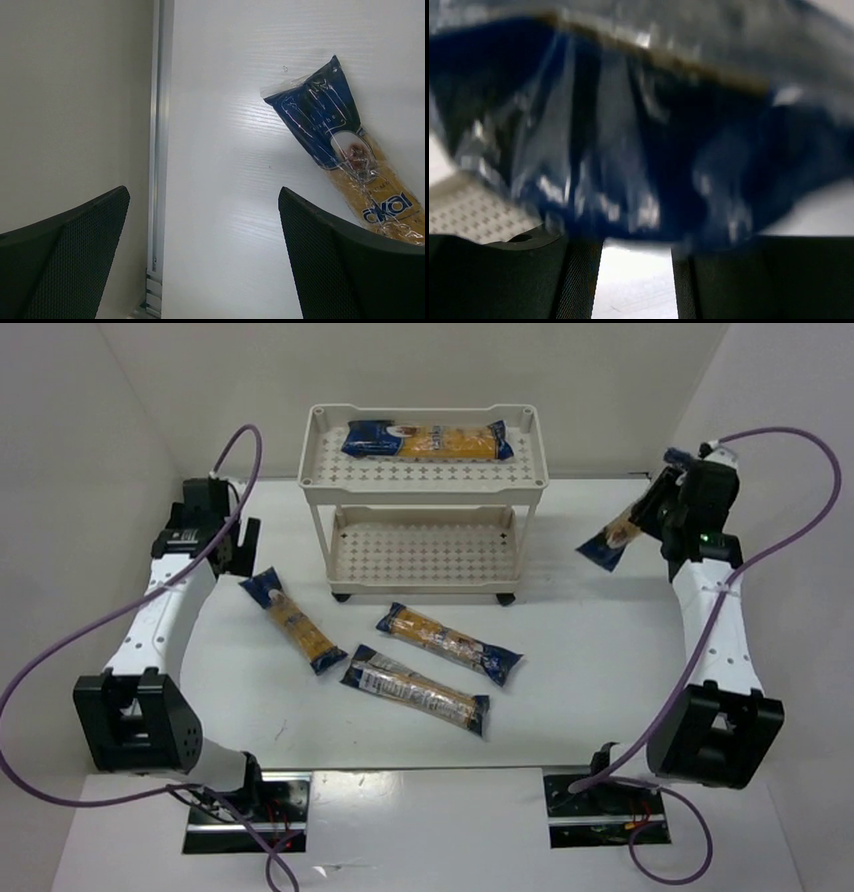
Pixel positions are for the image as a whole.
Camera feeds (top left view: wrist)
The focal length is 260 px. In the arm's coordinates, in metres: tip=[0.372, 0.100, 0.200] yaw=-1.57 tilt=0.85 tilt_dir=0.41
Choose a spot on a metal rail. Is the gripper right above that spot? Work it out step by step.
Metal rail: at (158, 166)
Going straight down, the gripper lands at: (271, 160)
Error right in the picture ≈ -0.174 m
Error up in the picture ≈ -0.021 m
Picture right, in the arm's axes = (cos(yaw), sin(yaw)) = (cos(-1.57), sin(-1.57)) = (0.001, -1.000)
Picture up, in the arm's axes = (-sin(yaw), cos(yaw)) = (1.000, 0.001)
Move = error right * picture right + error up * picture up = -0.174 * (0.001, -1.000) + (-0.021) * (1.000, 0.001) = (-0.021, 0.174) m
Goal = tip + move = (0.372, 0.100) + (-0.021, 0.174) = (0.351, 0.274) m
Length of the move = sqrt((-0.021)^2 + 0.174^2) = 0.175 m
Lined up (within 0.02 m)? 0.175 >= 0.02, so no
